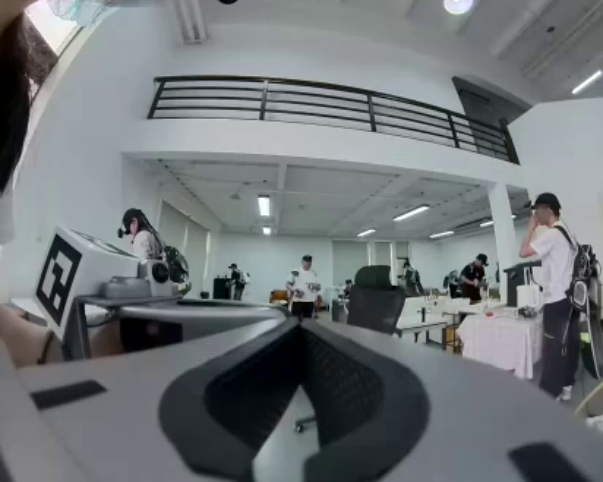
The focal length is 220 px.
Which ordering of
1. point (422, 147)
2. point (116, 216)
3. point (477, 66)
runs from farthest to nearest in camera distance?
point (477, 66) → point (422, 147) → point (116, 216)

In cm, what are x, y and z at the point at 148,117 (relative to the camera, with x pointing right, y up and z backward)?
(-211.5, 161.6, -239.3)

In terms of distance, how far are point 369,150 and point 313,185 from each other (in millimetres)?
1334

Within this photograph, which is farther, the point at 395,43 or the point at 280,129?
the point at 395,43

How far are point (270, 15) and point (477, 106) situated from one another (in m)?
5.831

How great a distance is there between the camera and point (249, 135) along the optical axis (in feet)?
7.812

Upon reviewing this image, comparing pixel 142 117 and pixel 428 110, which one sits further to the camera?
pixel 428 110

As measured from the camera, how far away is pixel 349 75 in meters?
2.899

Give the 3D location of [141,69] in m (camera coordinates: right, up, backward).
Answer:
(-2.097, 2.116, -1.967)

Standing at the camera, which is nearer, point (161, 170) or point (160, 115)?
point (160, 115)

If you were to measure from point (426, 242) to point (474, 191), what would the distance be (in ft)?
7.285

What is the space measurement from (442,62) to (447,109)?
1.246 metres

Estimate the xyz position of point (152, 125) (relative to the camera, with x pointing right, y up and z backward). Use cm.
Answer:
(-187.3, 138.8, -223.1)

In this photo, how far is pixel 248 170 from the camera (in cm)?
319.4

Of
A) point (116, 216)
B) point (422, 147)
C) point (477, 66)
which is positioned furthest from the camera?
point (477, 66)

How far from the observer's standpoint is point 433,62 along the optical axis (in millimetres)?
3082

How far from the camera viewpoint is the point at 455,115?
9.835 feet

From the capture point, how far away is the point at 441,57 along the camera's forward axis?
3.070 m

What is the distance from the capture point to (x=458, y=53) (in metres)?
3.118

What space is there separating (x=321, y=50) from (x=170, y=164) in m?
3.091

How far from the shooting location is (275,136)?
7.910 feet

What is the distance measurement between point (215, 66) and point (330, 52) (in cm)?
189.8

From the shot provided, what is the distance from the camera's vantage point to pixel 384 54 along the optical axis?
2995 mm
